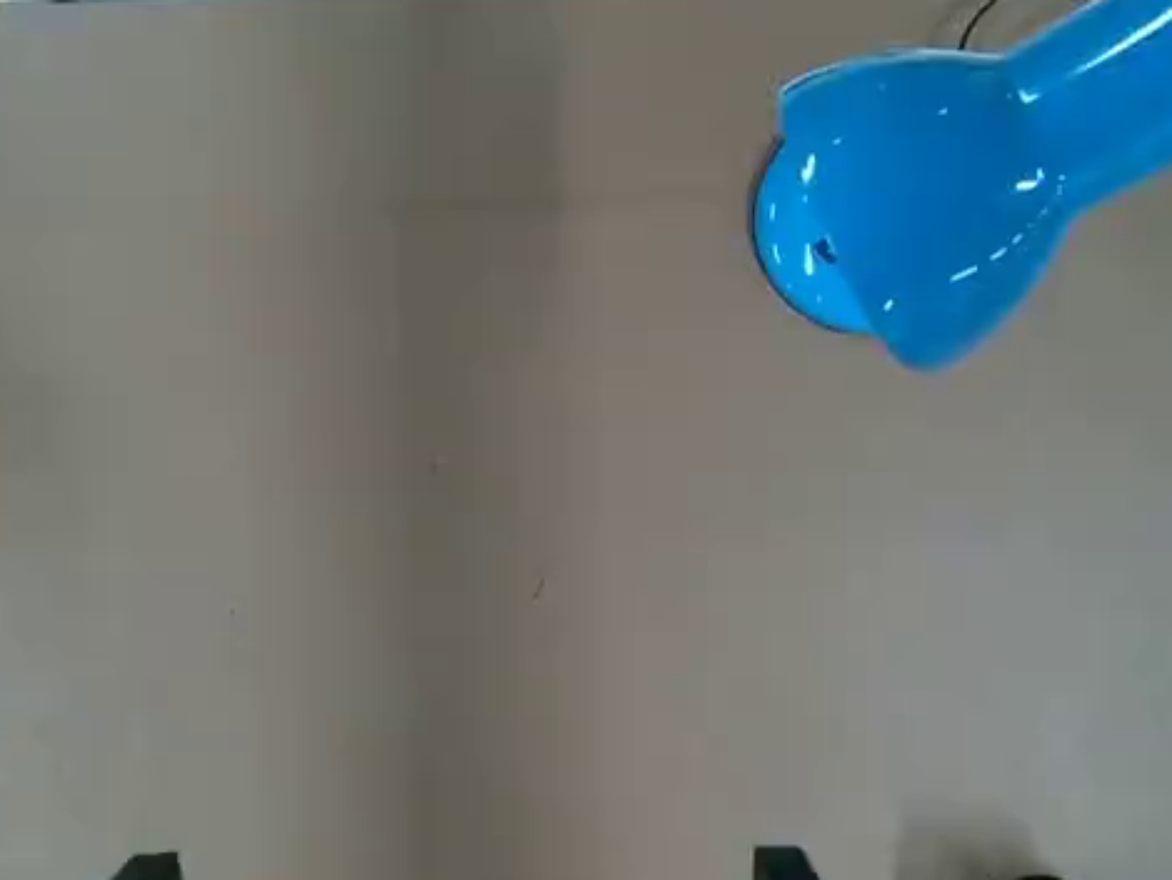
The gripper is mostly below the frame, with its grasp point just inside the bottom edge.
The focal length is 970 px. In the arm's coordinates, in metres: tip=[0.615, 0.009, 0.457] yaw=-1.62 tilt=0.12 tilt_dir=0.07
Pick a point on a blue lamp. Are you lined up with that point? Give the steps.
Blue lamp: pixel (930, 173)
Spot straight below the gripper: (530, 604)
Error right in the image ≈ 0.126 m
Error up in the image ≈ 0.155 m
Image right, in the arm's axes = (cos(yaw), sin(yaw)) = (cos(-1.62), sin(-1.62)) = (-0.049, -0.999)
Image up, in the arm's axes = (-sin(yaw), cos(yaw)) = (0.999, -0.049)
Move = error right × image right + error up × image up = 0.126 × (-0.049, -0.999) + 0.155 × (0.999, -0.049) = (0.149, -0.133) m
Target = tip + move = (0.615, 0.009) + (0.149, -0.133) = (0.764, -0.124) m
Length of the move = √(0.149² + (-0.133)²) = 0.200 m
Lined up (within 0.02 m)? 0.200 ≥ 0.02, so no
